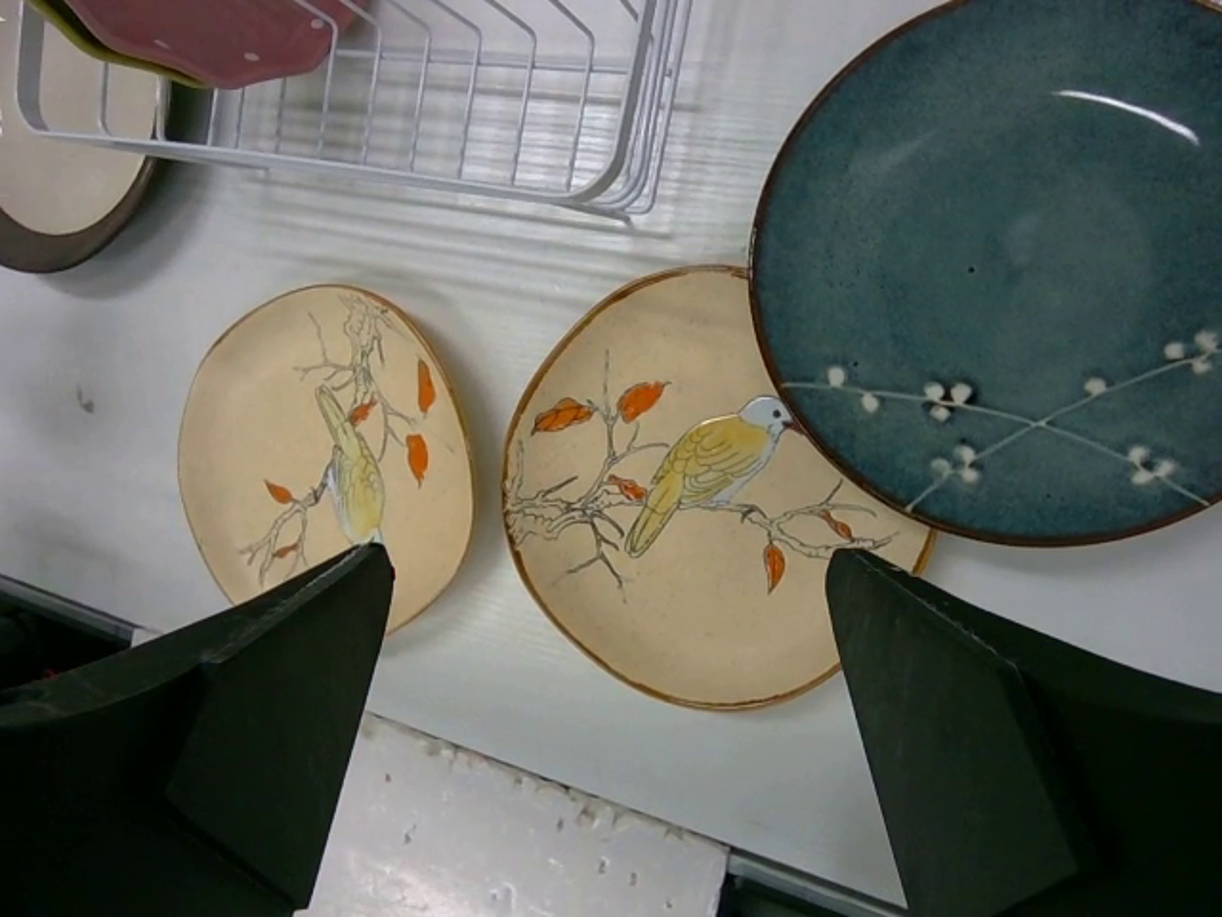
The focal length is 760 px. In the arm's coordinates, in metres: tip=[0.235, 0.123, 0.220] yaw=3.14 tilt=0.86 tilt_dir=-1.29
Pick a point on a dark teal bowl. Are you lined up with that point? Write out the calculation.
Dark teal bowl: at (986, 247)
Where the gripper would land, going straight down: (754, 481)
Offset right in the picture ≈ 0.095 m
Offset up in the picture ≈ 0.097 m
Picture right, in the arm's axes = (cos(yaw), sin(yaw)) = (cos(3.14), sin(3.14)) = (-1.000, 0.002)
Picture up, in the arm's axes = (-sin(yaw), cos(yaw)) = (-0.002, -1.000)
Move = offset right × picture right + offset up × picture up = 0.095 × (-1.000, 0.002) + 0.097 × (-0.002, -1.000) = (-0.095, -0.097) m
New position = tip + move = (0.235, 0.123) + (-0.095, -0.097) = (0.140, 0.026) m
Length of the move = √((-0.095)² + (-0.097)²) = 0.136 m
Lined up (within 0.02 m)? 0.136 ≥ 0.02, so no
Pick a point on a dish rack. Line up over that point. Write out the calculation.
Dish rack: at (520, 100)
Where the gripper would land, going straight down: (754, 481)
Offset right in the picture ≈ -0.119 m
Offset up in the picture ≈ 0.196 m
Picture right, in the arm's axes = (cos(yaw), sin(yaw)) = (cos(3.14), sin(3.14)) = (-1.000, 0.002)
Picture up, in the arm's axes = (-sin(yaw), cos(yaw)) = (-0.002, -1.000)
Move = offset right × picture right + offset up × picture up = -0.119 × (-1.000, 0.002) + 0.196 × (-0.002, -1.000) = (0.119, -0.196) m
New position = tip + move = (0.235, 0.123) + (0.119, -0.196) = (0.354, -0.073) m
Length of the move = √(0.119² + (-0.196)²) = 0.229 m
Already lined up (within 0.02 m)? 0.229 ≥ 0.02, so no
